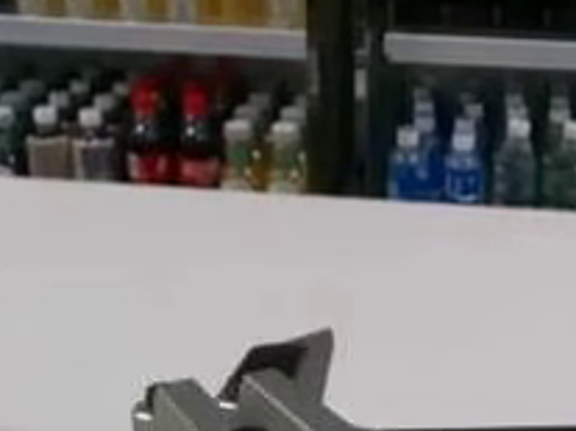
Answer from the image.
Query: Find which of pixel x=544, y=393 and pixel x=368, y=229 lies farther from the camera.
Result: Pixel x=368, y=229.
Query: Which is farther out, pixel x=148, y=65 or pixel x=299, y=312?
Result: Pixel x=148, y=65.
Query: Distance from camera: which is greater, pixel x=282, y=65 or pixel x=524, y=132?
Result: Pixel x=282, y=65.
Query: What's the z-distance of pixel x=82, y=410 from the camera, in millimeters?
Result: 443 millimetres.
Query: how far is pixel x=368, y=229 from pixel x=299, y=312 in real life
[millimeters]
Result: 103 millimetres.
